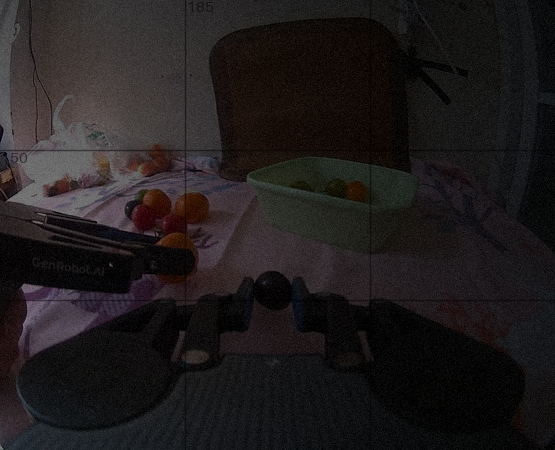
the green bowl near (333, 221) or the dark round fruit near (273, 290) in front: dark round fruit
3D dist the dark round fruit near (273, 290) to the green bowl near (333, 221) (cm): 11
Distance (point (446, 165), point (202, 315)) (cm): 55
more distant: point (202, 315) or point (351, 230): point (351, 230)
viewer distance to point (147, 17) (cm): 42
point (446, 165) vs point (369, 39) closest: point (369, 39)
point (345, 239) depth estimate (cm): 23
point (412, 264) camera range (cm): 21
